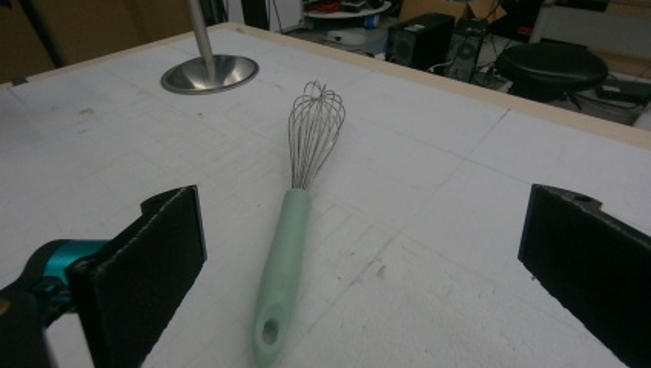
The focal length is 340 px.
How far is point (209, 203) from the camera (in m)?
0.291
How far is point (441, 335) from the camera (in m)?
0.196
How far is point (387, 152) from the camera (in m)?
0.339
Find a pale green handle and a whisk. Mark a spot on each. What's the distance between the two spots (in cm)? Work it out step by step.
Pale green handle: at (278, 282), depth ≈ 20.3 cm
Whisk: at (317, 115), depth ≈ 40.1 cm
Gap across the image ≈ 14.3 cm
Depth gap = 40.1 − 20.3 = 19.8 cm
Distance = √(gap across the image² + depth gap²) = √(14.3² + 19.8²) = 24.4 cm
